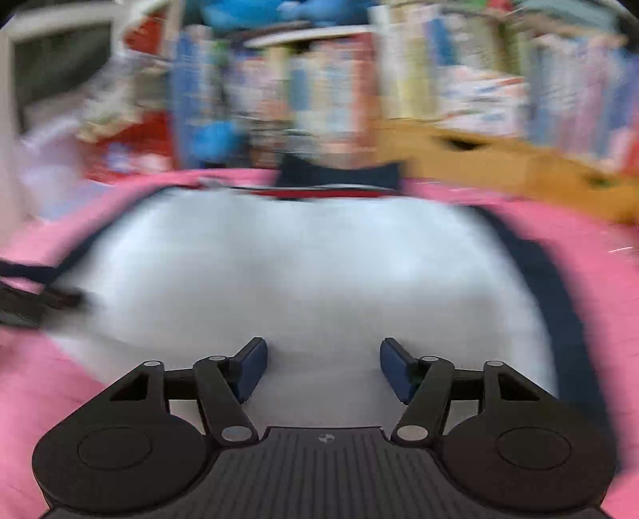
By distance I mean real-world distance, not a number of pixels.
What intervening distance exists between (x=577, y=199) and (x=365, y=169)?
31.6 cm

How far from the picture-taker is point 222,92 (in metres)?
0.413

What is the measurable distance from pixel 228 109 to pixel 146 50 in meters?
0.236

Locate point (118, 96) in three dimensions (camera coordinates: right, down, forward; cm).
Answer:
(-37.2, -32.3, 37.2)

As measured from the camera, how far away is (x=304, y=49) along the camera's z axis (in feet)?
1.212

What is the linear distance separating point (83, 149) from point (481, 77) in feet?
2.700

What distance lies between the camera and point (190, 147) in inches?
18.30

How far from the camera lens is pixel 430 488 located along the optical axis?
0.039 meters

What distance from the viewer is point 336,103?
15.90 inches

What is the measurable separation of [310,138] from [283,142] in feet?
0.147

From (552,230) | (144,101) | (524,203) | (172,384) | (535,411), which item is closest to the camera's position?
(535,411)

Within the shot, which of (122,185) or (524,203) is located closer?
(524,203)

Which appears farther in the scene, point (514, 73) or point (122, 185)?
point (122, 185)

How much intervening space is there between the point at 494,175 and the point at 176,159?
529 millimetres

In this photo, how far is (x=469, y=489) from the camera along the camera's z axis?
3.7 centimetres

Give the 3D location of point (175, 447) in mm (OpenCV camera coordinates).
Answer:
(-30, 34, 48)

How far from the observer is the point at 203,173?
1.503 feet

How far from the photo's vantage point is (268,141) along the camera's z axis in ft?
1.500

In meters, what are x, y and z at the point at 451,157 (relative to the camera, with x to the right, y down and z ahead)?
(0.168, -0.159, 0.356)

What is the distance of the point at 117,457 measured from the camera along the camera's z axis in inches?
1.57

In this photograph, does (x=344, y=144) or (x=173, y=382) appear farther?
(x=344, y=144)

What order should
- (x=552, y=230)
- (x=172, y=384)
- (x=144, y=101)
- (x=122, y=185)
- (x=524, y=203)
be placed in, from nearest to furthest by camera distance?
(x=172, y=384) → (x=552, y=230) → (x=524, y=203) → (x=144, y=101) → (x=122, y=185)

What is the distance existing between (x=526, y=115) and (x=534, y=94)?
5.0cm
